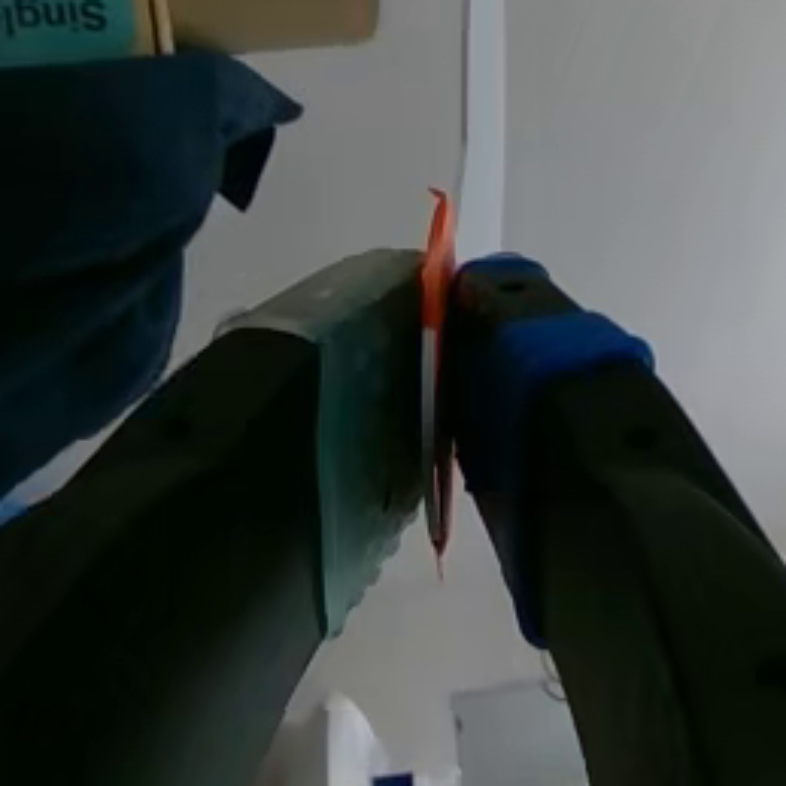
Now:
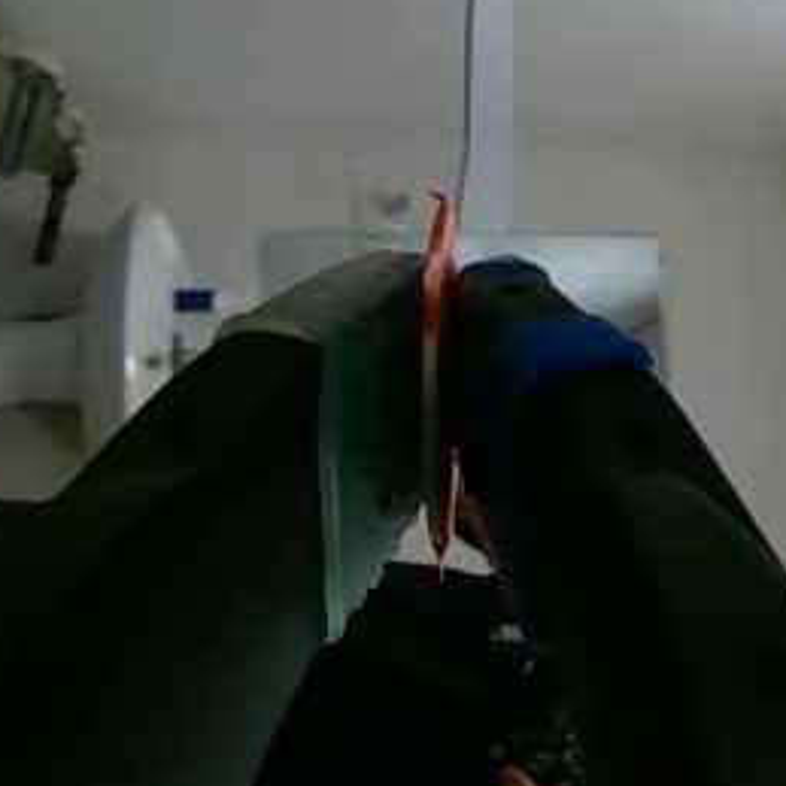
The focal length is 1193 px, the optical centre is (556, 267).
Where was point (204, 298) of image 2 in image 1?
[404, 784]
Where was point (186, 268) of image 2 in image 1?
[382, 752]
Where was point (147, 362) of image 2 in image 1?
out of view
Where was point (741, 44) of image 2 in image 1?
out of view
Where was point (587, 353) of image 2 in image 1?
on the gripper
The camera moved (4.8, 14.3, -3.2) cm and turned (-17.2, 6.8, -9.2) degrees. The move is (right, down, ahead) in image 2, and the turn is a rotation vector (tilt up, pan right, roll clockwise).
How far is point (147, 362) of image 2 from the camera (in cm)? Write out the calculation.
In image 1: out of view, so can't triangulate
Estimated depth ≈ 217.7 cm
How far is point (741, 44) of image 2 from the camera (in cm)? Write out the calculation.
In image 1: out of view, so can't triangulate
Estimated depth ≈ 214.4 cm
